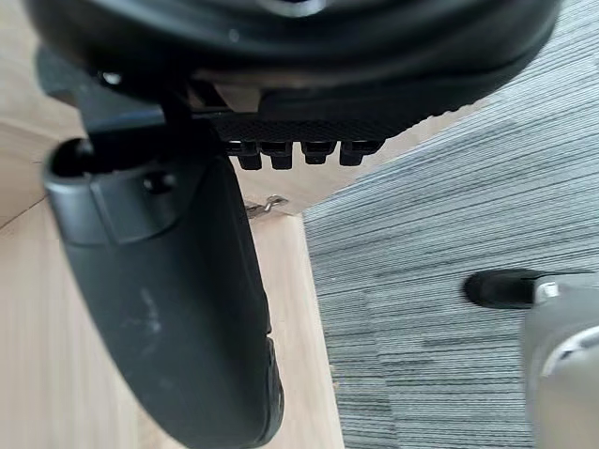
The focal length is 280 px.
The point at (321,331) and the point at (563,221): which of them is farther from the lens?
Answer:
the point at (321,331)
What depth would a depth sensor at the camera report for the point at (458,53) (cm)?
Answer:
approx. 4.7 cm
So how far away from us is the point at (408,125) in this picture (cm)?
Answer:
approx. 7.4 cm
